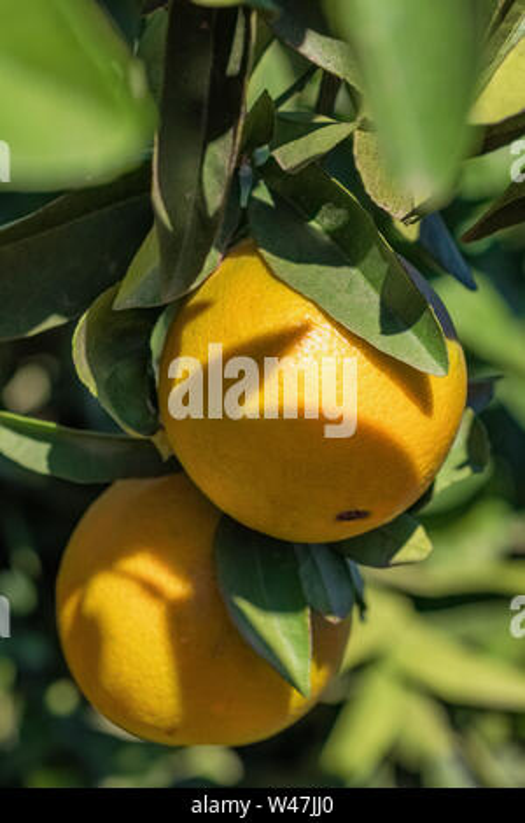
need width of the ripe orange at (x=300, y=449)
Approx. 7.3 centimeters.
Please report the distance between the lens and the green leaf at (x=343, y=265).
Approx. 43.8 centimeters.
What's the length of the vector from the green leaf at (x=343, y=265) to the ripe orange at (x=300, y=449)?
Approx. 4.6 centimeters.
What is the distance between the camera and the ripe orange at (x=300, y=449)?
Approx. 44.0 centimeters.
